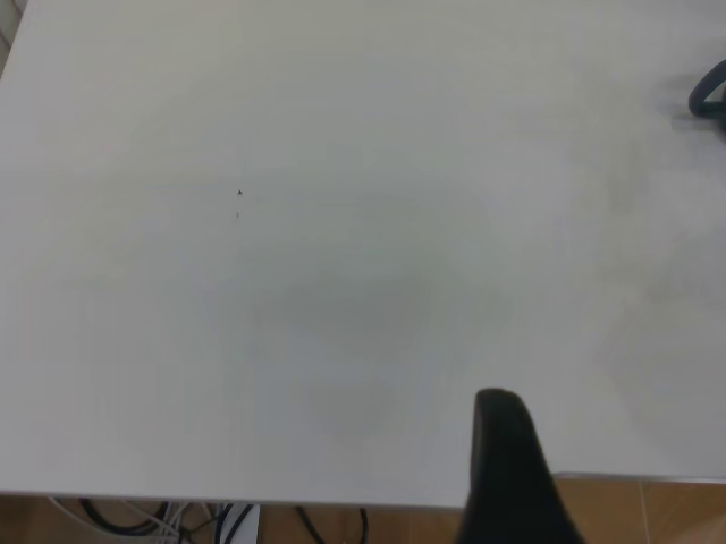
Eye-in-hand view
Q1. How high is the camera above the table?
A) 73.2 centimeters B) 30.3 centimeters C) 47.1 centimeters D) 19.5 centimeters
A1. C)

